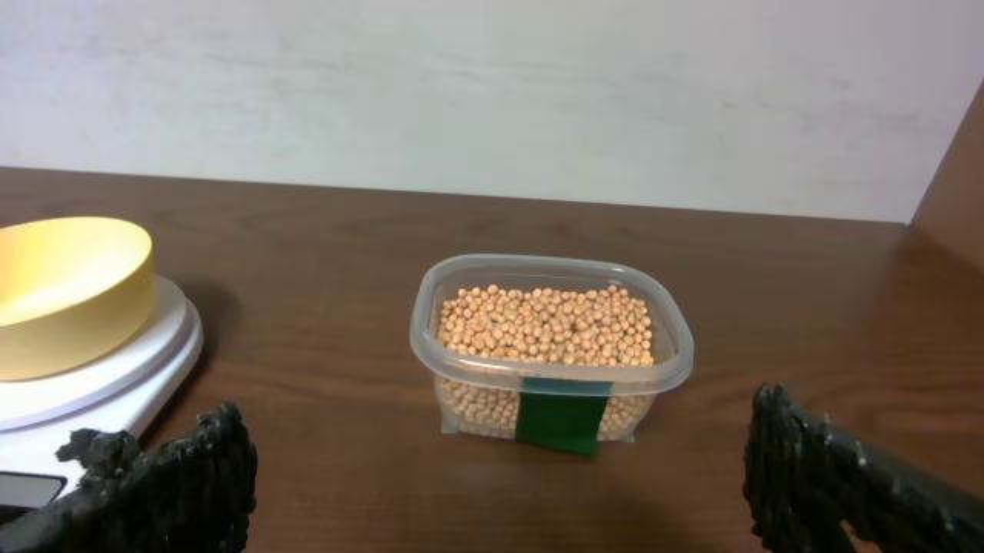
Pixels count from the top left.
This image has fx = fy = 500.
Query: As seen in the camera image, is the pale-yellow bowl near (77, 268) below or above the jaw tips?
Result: above
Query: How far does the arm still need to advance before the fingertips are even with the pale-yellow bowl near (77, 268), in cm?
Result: 22.8
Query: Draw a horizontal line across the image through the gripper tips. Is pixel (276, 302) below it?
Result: no
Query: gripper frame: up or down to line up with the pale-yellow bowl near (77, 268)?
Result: down
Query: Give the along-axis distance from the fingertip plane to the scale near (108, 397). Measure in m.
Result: 0.149
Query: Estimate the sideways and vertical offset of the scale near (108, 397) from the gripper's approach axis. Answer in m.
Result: left: 0.213, down: 0.107
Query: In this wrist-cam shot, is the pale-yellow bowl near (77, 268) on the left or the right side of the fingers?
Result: left
